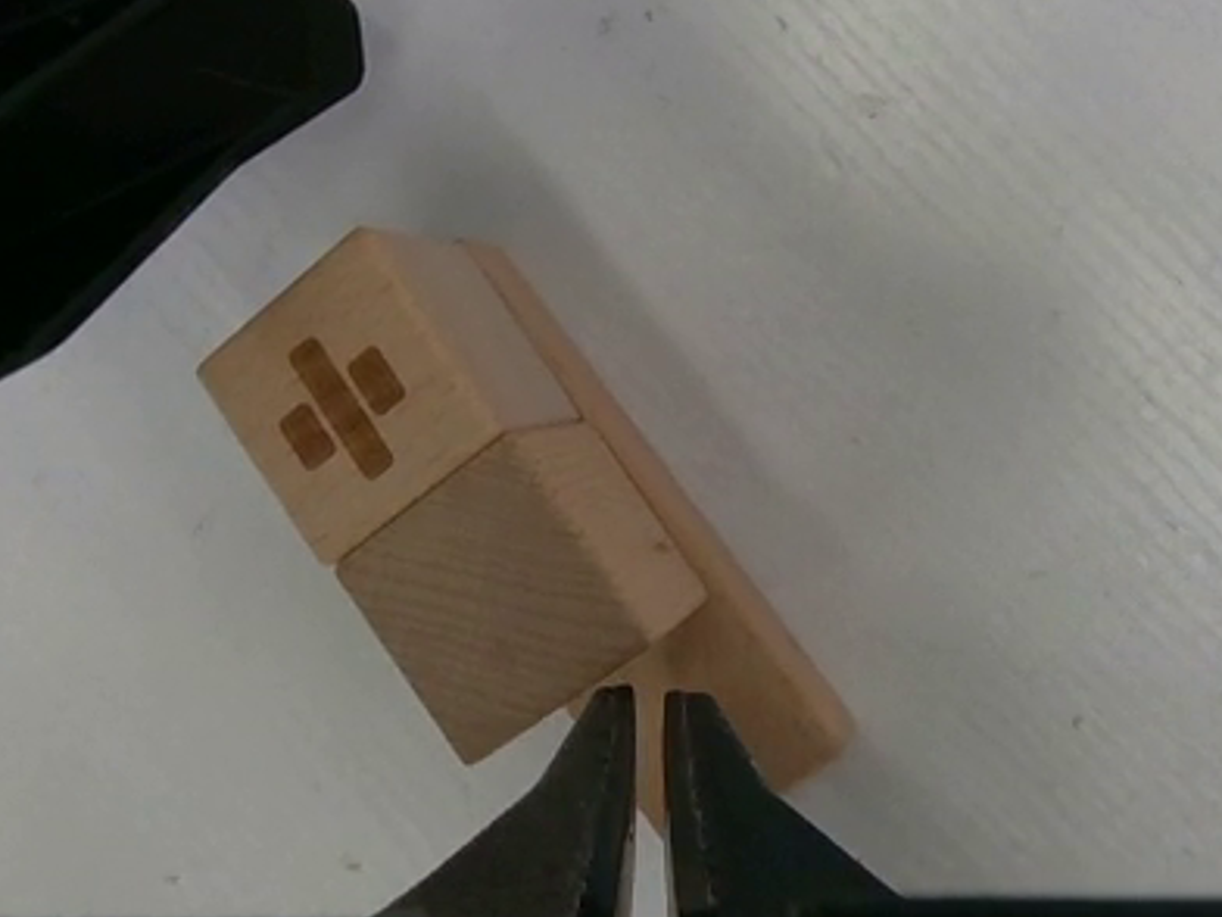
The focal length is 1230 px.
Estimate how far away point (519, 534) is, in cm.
14.1
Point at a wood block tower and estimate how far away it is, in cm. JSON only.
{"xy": [462, 475], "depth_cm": 14.3}
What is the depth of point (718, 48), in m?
0.169
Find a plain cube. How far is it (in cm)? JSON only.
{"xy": [503, 591], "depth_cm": 14.3}
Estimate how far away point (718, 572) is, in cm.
16.9
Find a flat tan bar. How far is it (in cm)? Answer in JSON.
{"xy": [752, 662], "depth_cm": 16.7}
